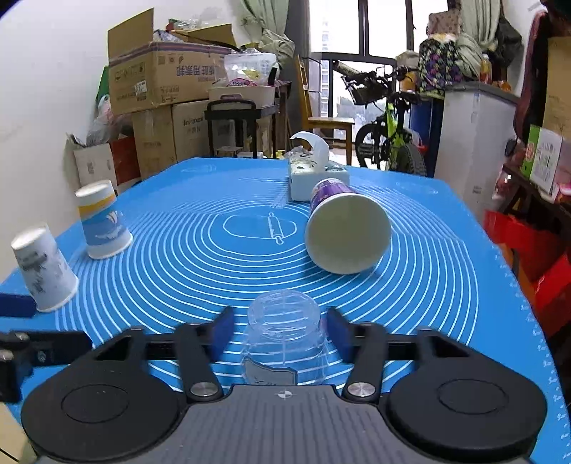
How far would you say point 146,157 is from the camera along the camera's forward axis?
898 millimetres

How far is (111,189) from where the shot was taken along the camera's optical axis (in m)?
0.274

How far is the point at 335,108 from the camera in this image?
9.040 feet

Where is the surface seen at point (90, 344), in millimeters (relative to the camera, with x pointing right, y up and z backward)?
(-106, -50, -111)

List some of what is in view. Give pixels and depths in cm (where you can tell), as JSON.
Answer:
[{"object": "clear plastic cup", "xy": [283, 332]}, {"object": "blue mat", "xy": [178, 257], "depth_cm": 28.5}]

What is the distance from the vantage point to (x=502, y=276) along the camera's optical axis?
0.243 metres

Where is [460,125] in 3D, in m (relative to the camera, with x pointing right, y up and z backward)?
(0.992, 0.710, -1.134)

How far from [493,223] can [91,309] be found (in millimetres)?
1145

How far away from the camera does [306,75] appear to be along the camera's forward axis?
1.791 meters

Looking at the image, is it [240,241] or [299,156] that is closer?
[240,241]

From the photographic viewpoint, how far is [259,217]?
0.364 meters

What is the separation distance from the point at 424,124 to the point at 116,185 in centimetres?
206.1

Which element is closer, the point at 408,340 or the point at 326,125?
the point at 408,340

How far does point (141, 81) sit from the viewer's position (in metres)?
0.640

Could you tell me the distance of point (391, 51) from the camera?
84.38 inches

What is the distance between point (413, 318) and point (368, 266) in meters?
0.069

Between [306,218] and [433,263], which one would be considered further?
[306,218]

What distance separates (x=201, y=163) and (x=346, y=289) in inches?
21.18
